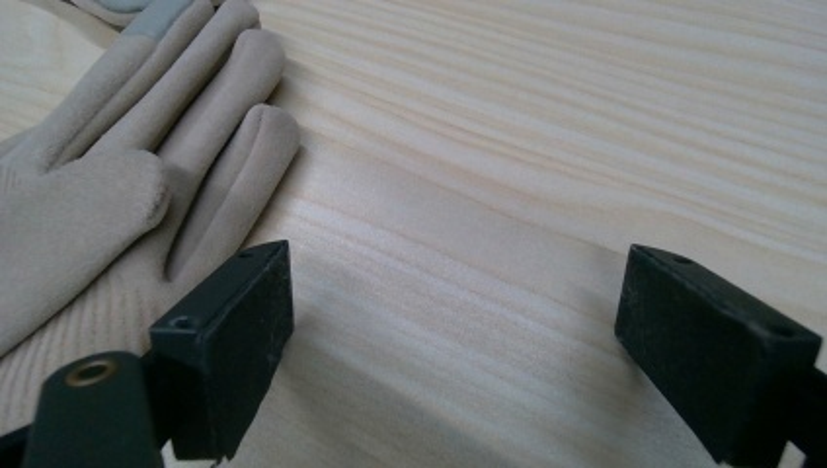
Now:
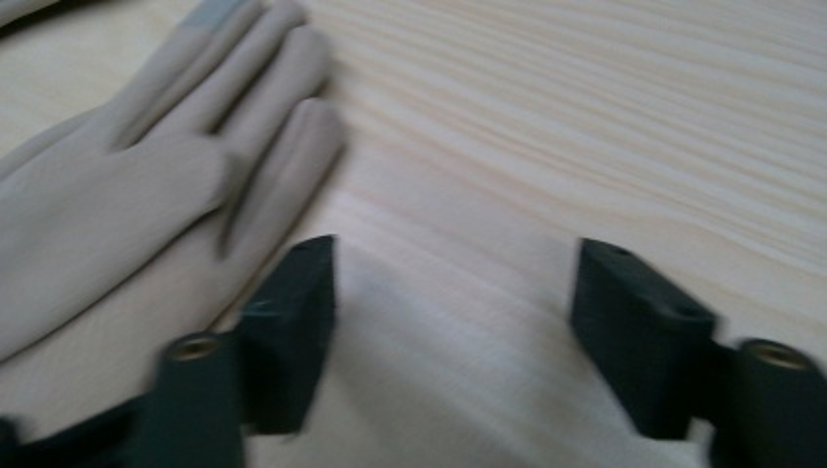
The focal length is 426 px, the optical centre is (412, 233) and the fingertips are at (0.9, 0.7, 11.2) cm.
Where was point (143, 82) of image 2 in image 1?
[81, 97]
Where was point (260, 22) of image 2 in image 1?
[208, 26]
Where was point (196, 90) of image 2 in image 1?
[139, 101]
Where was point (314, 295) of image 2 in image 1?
[245, 307]
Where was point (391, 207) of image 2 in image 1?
[352, 214]
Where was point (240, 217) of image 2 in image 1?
[188, 232]
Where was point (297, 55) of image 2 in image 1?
[248, 59]
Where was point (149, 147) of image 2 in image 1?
[85, 164]
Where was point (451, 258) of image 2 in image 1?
[417, 262]
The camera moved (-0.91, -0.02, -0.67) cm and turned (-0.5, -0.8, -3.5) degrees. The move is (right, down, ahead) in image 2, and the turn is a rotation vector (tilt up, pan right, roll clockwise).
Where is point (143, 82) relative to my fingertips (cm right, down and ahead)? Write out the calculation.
In image 1: (81, 97)
Lens distortion: small
With the camera's turn undone = (81, 97) rotated by (0.5, 0.8, 3.5) degrees = (98, 75)
Parallax in x = 98 - 143 = -45 px
Pixels from centre = 98 - 412 = -314 px
Depth = (focal length * move right - pixels from centre * move ahead) / parallax = (426 * (-0.91) - (-314) * (-0.67)) / (-45) = (-387.66 - 210.38) / (-45) = -598.04 / (-45) = 13.3 cm
Right of the camera = (x - centre x) * depth / focal length = (143 - 412) * 13.3 / 426 = -8.4 cm
Down from the camera = (y - centre y) * depth / focal length = (82 - 233) * 13.3 / 426 = -4.7 cm
From the fingertips = (right, down, depth) - fingertips = (-8.4, -4.7, 13.3) - (0.9, 0.7, 11.2) = (-9.3, -5.4, 2.1) cm
Between the fingers? no
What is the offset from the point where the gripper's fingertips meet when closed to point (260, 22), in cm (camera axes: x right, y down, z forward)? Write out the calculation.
In image 1: (208, 26)
Lens distortion: small
With the camera's turn undone = (208, 26) rotated by (0.5, 0.8, 3.5) degrees = (227, 11)
Parallax in x = 227 - 260 = -33 px
Pixels from centre = 227 - 412 = -185 px
Depth = (focal length * move right - pixels from centre * move ahead) / parallax = (426 * (-0.91) - (-185) * (-0.67)) / (-33) = (-387.66 - 123.95) / (-33) = -511.61 / (-33) = 15.5 cm
Right of the camera = (x - centre x) * depth / focal length = (260 - 412) * 15.5 / 426 = -5.5 cm
Down from the camera = (y - centre y) * depth / focal length = (22 - 233) * 15.5 / 426 = -7.7 cm
From the fingertips = (right, down, depth) - fingertips = (-5.5, -7.7, 15.5) - (0.9, 0.7, 11.2) = (-6.4, -8.4, 4.3) cm
Between the fingers? no
